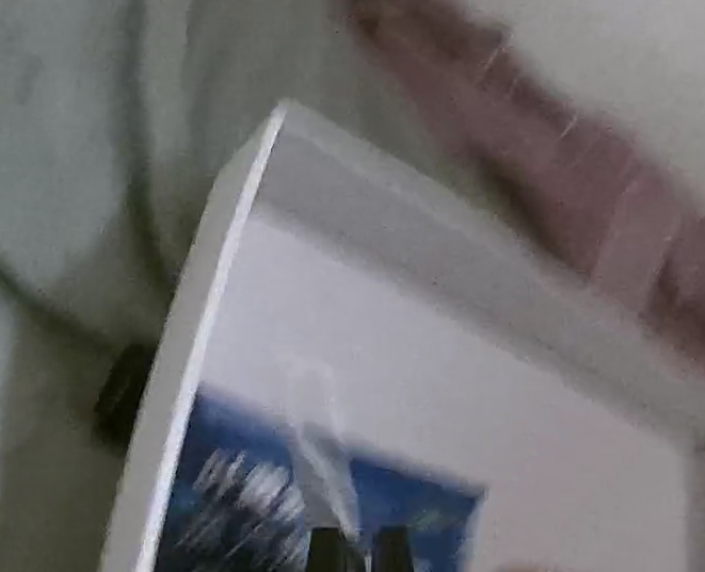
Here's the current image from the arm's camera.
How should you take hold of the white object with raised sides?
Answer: Gently, by its raised edge.
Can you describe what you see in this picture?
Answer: A blurry close-up shows a white, box-like object with raised sides and a dark blue, white-streaked patch inside it, with pale greenish fabric to the left, a blurred pinkish-mauve shape at the upper right and dark gripper tips at the bottom edge.
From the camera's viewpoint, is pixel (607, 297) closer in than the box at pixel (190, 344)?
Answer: No
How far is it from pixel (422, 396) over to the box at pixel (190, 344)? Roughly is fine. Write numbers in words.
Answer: Ninety-two millimetres
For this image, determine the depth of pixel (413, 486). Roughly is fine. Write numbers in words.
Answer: One hundred seventy-seven millimetres
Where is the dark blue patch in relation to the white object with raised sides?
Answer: The dark blue patch is inside the white object, against its left side.
